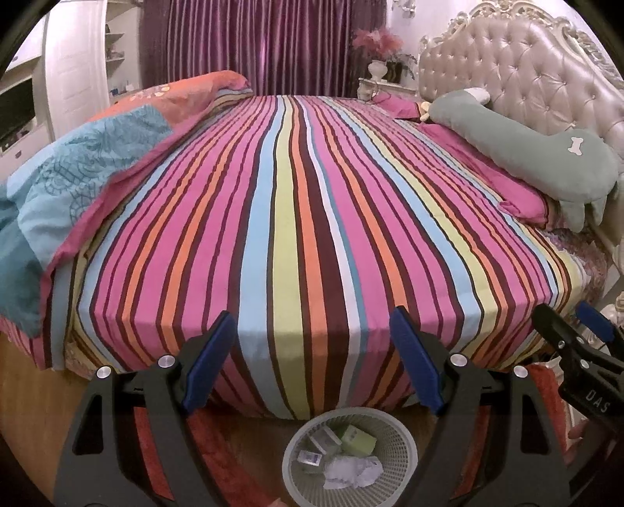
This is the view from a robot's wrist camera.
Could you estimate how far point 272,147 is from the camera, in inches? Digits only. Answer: 21.9
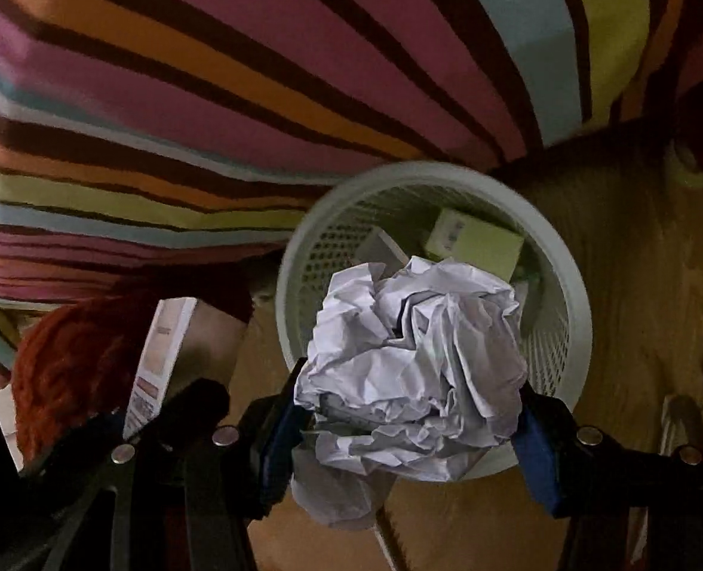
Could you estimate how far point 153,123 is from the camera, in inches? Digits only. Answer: 5.0
